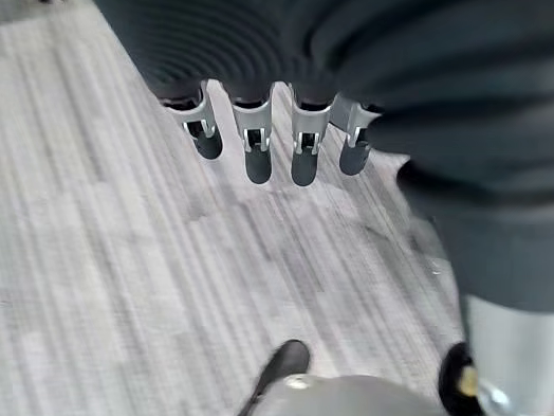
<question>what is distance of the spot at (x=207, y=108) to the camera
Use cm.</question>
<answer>14</answer>
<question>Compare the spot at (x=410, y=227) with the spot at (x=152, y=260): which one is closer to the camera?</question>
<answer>spot at (x=152, y=260)</answer>
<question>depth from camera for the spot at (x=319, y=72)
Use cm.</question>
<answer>8</answer>
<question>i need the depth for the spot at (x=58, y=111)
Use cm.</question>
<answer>62</answer>
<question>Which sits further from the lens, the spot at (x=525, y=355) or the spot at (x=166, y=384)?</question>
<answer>spot at (x=166, y=384)</answer>
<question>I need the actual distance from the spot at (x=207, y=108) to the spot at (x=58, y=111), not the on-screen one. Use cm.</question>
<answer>62</answer>
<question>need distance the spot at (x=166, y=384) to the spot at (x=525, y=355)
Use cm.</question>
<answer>52</answer>
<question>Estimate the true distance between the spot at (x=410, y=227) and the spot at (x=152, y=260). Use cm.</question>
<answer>48</answer>
